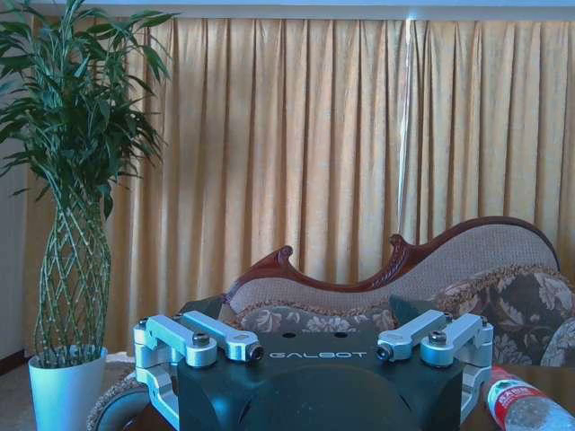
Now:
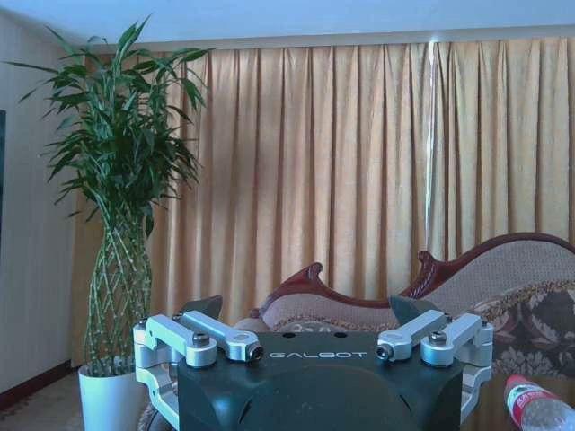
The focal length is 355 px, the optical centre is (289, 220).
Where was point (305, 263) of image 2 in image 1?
[275, 246]
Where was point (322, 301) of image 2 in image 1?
[292, 285]
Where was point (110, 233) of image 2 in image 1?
[62, 214]
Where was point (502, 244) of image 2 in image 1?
[473, 228]
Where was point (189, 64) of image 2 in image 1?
[152, 31]
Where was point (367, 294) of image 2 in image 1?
[338, 278]
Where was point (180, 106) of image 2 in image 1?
[142, 77]
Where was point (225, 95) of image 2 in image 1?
[193, 68]
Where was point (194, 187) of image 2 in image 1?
[158, 165]
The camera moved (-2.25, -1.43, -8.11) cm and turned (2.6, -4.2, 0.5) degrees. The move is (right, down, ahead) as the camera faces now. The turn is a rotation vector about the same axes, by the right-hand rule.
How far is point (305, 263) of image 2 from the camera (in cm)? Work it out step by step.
Same point in image 1: (275, 246)
Lens distortion: small
With the camera's turn undone = (275, 246) rotated by (-2.6, 4.2, -0.5) degrees = (301, 262)
Disparity in x = 301 - 305 = -4 px, too small to triangulate
Estimated depth ≈ 239.6 cm
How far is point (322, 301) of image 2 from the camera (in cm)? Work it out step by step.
Same point in image 1: (292, 285)
Lens distortion: small
With the camera's turn undone = (292, 285) rotated by (-2.6, 4.2, -0.5) degrees = (319, 302)
Disparity in x = 319 - 322 = -3 px, too small to triangulate
Estimated depth ≈ 181.7 cm
